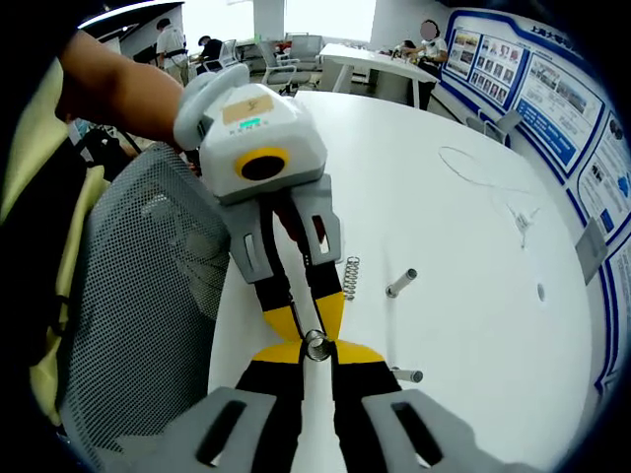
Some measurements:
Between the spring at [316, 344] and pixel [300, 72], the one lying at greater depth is pixel [300, 72].
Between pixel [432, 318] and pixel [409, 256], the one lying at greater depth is pixel [409, 256].
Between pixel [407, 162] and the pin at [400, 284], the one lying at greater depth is pixel [407, 162].
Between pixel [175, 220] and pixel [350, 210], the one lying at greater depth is pixel [350, 210].
